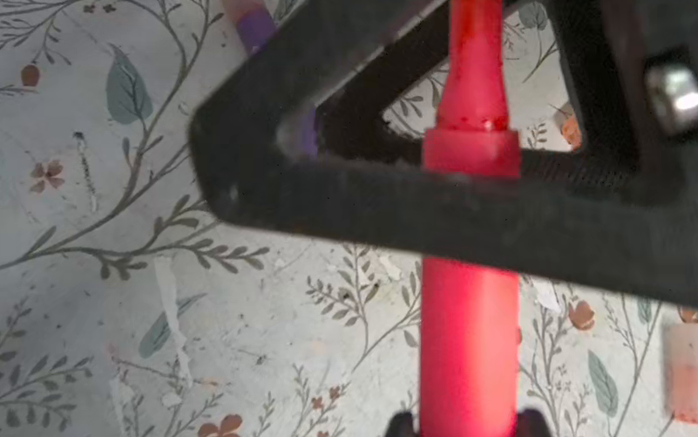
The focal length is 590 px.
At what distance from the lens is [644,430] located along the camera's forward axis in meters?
0.238

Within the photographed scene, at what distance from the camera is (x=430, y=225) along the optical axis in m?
0.074

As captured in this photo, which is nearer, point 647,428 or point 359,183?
point 359,183

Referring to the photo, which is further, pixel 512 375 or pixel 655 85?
pixel 512 375

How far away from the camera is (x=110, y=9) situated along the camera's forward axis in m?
0.247

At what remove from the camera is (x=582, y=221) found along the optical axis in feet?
0.210

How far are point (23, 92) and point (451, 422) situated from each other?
0.206m

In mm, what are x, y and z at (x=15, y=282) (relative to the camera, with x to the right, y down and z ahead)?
(-102, 16, 216)

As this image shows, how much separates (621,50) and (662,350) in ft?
0.747

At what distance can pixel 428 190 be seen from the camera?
0.240 feet

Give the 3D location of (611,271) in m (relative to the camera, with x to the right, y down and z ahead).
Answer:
(0.029, 0.006, 0.063)

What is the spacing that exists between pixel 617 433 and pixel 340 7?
0.728 ft

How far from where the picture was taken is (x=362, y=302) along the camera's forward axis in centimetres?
23.2

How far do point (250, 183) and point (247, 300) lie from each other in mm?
146

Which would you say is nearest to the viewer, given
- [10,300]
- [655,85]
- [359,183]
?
[655,85]

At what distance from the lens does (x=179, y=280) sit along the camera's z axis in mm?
224

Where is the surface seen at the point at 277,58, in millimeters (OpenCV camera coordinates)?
(-9, -20, 79)

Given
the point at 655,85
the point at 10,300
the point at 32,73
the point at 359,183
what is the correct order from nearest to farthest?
the point at 655,85, the point at 359,183, the point at 10,300, the point at 32,73

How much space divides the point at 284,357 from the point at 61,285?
2.93 inches

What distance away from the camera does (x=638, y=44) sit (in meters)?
0.057

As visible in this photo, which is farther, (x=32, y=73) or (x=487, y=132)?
(x=32, y=73)

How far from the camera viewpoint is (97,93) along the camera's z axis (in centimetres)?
23.7

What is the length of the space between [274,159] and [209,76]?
0.178m
